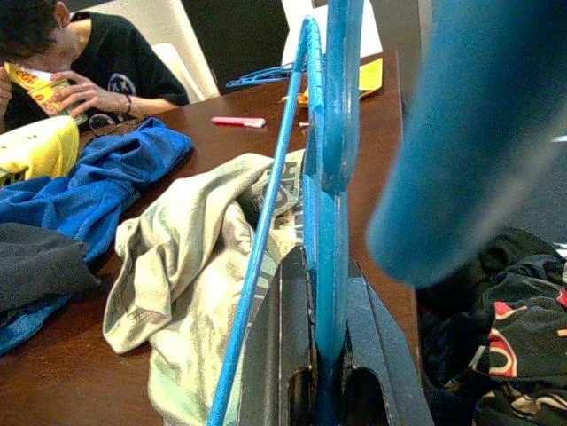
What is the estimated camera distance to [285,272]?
0.292ft

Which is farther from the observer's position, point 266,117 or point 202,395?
point 266,117

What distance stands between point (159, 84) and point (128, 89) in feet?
0.307

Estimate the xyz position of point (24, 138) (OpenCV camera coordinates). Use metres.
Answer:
(-0.309, -0.084, 0.436)

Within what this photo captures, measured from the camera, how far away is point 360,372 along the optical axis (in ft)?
0.217

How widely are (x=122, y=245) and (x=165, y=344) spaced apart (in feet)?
0.319

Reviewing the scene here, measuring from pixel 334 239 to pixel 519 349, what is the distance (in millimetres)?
305

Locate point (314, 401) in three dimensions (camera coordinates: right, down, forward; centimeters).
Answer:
(0.6, 3.6, 6.8)

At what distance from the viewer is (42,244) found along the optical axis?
30.1cm

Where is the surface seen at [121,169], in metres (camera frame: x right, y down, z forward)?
(-0.187, -0.045, 0.421)

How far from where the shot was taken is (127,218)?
405 millimetres

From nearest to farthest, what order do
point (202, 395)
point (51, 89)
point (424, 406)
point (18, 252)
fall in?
point (424, 406), point (202, 395), point (18, 252), point (51, 89)

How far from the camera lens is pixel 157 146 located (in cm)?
47.3

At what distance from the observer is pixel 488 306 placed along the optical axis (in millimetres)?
376

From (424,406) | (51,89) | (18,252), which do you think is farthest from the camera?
(51,89)

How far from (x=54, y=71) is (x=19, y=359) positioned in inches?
31.97

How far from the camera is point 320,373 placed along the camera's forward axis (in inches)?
2.75

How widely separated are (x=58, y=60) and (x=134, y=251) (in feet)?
2.687

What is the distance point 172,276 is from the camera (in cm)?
24.0

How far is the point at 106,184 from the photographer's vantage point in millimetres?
396

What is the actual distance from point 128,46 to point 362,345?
1.133 metres

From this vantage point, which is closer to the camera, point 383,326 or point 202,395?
point 383,326

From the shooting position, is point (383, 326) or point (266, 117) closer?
point (383, 326)
